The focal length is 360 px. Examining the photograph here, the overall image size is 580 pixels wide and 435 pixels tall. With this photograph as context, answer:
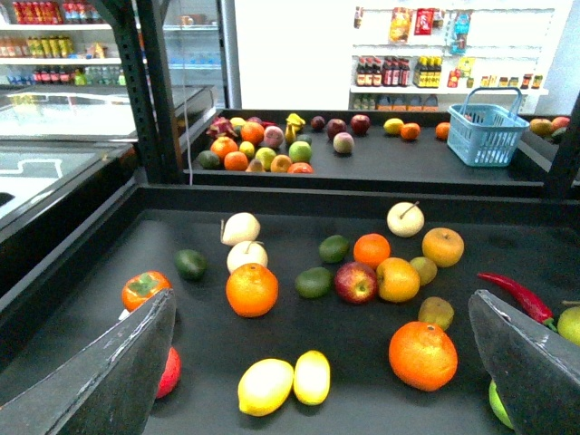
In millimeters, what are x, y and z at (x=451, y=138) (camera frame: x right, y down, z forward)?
(643, -333, 1428)

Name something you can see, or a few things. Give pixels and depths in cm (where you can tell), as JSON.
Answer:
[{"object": "shelf", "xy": [362, 196]}, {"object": "lemon", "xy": [266, 387], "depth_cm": 50.6}]

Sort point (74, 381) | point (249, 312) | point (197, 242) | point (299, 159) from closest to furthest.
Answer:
point (74, 381), point (249, 312), point (197, 242), point (299, 159)

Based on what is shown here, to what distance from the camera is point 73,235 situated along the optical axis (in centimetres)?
79.2

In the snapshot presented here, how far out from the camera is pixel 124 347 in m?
0.075

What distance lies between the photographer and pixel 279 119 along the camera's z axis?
172.5cm

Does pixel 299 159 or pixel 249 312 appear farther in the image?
pixel 299 159

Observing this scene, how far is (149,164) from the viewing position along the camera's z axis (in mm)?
978

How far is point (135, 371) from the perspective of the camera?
0.259ft

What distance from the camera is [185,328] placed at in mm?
660

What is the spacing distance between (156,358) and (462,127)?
4.758 ft

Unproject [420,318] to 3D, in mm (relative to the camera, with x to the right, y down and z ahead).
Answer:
(230, 170, 633)

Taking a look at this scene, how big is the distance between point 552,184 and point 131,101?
112.0 centimetres

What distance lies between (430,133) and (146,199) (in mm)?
1224

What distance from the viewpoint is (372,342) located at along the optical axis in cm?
62.1

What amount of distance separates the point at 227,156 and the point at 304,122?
1.703ft

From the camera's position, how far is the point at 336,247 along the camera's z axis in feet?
2.620

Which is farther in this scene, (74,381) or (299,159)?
(299,159)
